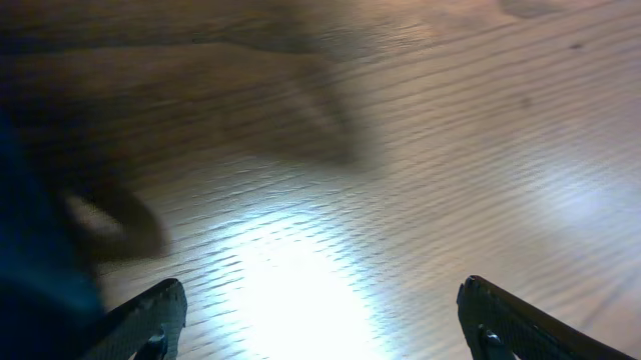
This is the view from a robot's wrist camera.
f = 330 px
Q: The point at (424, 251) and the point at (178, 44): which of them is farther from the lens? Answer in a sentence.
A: Of the point at (424, 251) and the point at (178, 44), the one with the larger depth is the point at (424, 251).
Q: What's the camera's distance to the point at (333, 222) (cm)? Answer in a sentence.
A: The point at (333, 222) is at a depth of 13.0 centimetres.
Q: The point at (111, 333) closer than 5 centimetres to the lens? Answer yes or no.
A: no
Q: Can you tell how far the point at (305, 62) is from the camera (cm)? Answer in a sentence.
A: Along the camera's viewing axis, the point at (305, 62) is 11.1 centimetres out.
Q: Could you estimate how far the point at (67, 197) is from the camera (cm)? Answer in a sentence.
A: The camera sees the point at (67, 197) at a depth of 9.5 centimetres.
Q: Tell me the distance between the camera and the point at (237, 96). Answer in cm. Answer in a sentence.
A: Measured from the camera, the point at (237, 96) is 10.6 centimetres away.
